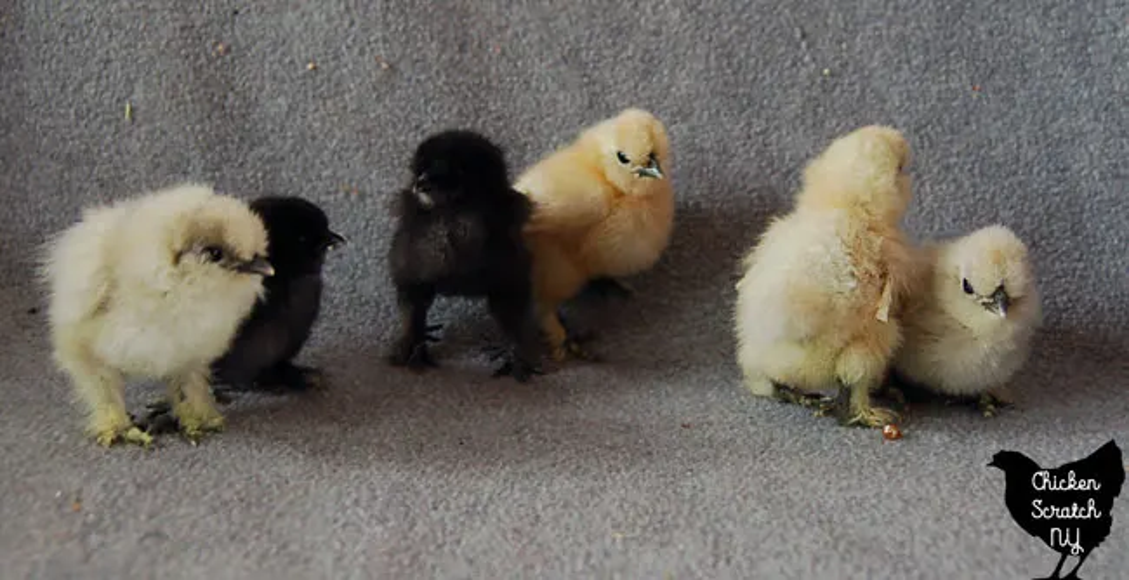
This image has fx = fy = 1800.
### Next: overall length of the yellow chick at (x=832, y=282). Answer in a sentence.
It's about 100 millimeters long.

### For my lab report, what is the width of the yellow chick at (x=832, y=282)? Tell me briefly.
57 millimeters

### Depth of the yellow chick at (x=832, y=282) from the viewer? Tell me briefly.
Somewhere near 621 millimeters.

